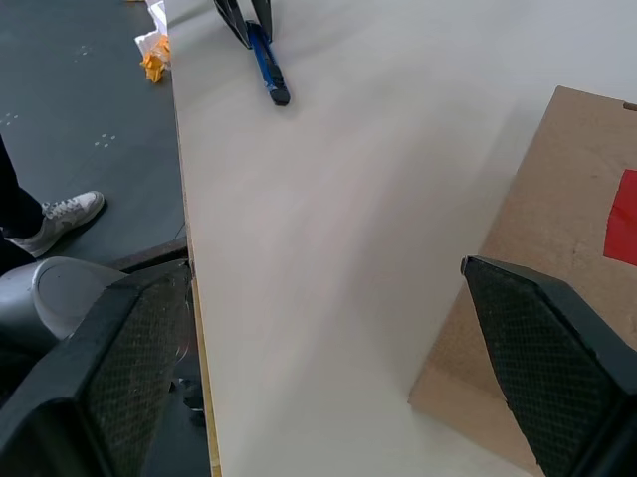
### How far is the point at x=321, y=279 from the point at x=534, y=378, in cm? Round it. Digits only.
14

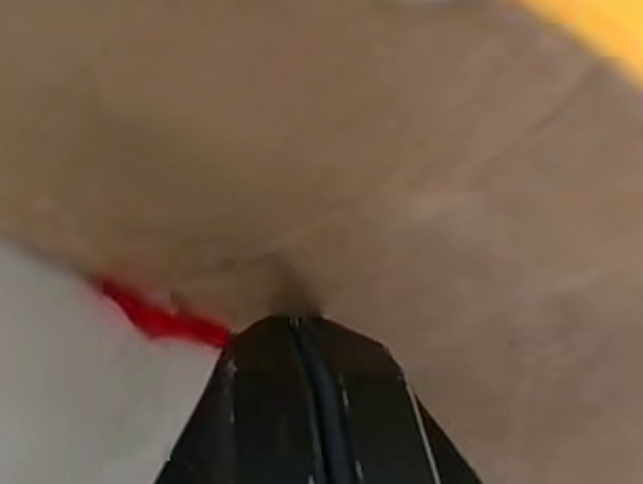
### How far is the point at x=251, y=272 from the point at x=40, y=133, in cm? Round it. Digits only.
3

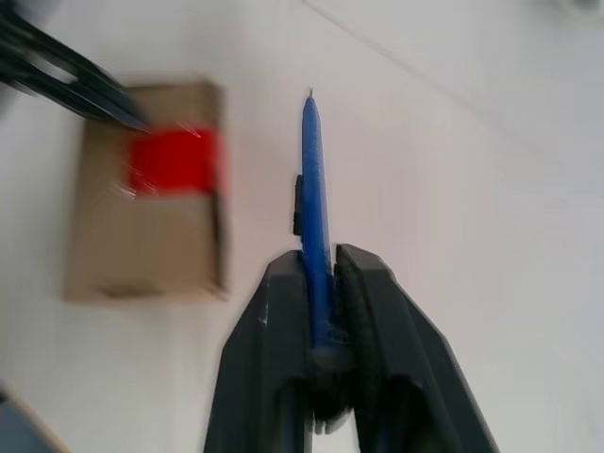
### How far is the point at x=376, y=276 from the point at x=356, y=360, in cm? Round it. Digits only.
2

